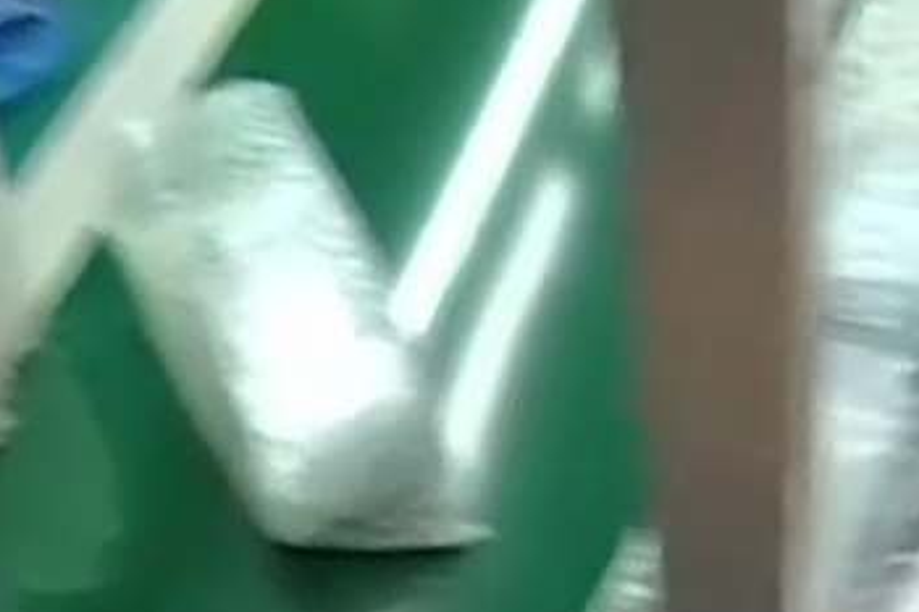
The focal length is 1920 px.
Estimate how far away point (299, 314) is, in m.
0.684
